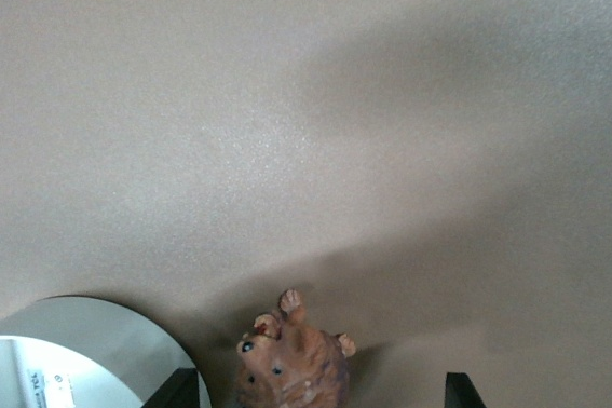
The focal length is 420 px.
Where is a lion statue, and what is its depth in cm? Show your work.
Pixel: (295, 380)
Edges: (234, 389), (347, 394)
Size in the image = sqrt((347 - 234)**2 + (394 - 389)**2) = 113 px
True size ~ 3.3 cm
Distance from the camera = focal length * true size / size in the image = 420 * 3.3 / 113 = 12.3 cm
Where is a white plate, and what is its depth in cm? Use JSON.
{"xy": [104, 342], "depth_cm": 16.7}
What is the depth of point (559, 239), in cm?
16.7
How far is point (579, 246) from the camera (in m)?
0.167
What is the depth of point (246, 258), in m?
0.180
